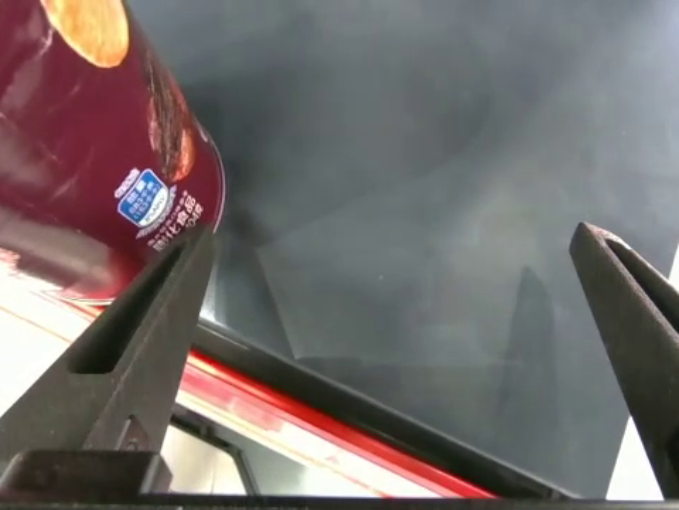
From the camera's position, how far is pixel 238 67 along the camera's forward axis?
0.530 feet

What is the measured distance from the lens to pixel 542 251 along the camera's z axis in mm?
146

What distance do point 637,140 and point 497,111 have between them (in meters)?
0.049

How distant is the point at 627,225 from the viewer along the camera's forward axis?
5.91 inches

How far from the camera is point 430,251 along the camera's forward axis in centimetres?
14.6

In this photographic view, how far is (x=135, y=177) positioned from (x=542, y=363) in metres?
0.120

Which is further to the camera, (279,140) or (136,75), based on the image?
(279,140)

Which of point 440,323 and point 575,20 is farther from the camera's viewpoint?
point 575,20

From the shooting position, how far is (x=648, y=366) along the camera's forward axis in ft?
0.290

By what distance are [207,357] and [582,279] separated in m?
0.106

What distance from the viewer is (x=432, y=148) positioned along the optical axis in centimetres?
15.5

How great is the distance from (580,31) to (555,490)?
155 millimetres

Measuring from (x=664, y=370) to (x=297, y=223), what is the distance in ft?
0.335

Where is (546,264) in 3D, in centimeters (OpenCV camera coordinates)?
(6.5, 0.3, 14.5)

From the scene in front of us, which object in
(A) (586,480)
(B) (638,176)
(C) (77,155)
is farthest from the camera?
(B) (638,176)

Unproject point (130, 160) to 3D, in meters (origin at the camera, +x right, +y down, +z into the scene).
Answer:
(-0.043, -0.019, 0.098)

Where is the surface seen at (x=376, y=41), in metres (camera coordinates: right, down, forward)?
(0.013, -0.075, 0.165)

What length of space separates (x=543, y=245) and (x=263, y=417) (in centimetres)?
10.2

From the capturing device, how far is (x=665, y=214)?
152mm

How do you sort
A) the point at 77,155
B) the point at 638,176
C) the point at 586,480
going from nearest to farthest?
the point at 77,155
the point at 586,480
the point at 638,176

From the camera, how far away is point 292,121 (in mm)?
157

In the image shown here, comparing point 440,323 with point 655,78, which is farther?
point 655,78

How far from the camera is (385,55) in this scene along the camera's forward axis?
16.3 cm
